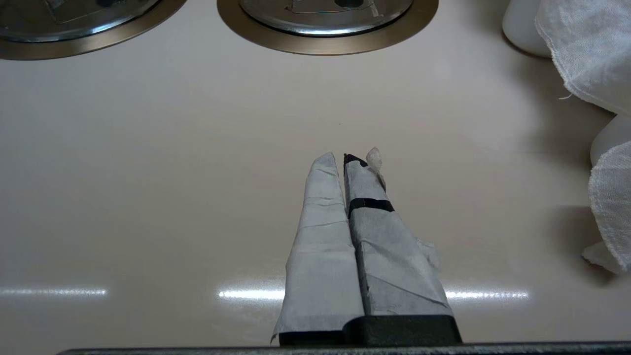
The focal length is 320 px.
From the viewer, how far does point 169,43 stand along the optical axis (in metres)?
0.380

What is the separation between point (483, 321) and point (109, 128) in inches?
13.58

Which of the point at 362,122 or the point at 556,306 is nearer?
the point at 556,306

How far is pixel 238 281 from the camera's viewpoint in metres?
0.215

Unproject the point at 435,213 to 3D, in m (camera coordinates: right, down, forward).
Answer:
(0.090, 0.027, 0.245)

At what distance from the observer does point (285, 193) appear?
25.3 cm

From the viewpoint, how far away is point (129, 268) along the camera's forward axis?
220 mm

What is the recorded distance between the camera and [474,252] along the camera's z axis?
0.227m

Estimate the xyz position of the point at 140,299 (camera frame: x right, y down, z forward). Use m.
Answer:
(-0.117, 0.080, 0.208)

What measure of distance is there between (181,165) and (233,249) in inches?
3.67

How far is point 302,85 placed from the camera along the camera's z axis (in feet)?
1.082

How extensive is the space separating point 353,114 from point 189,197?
164 millimetres

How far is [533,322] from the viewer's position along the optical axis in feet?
0.655

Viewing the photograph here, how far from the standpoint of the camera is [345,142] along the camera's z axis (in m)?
0.283

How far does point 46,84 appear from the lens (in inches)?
13.32

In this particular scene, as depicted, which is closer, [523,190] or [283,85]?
[523,190]

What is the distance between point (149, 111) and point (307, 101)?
155 mm

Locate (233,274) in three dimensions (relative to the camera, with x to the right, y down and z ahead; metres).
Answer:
(-0.058, 0.066, 0.217)

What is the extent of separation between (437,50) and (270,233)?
0.936 feet

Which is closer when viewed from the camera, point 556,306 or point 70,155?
point 556,306

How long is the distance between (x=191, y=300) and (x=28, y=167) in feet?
0.654
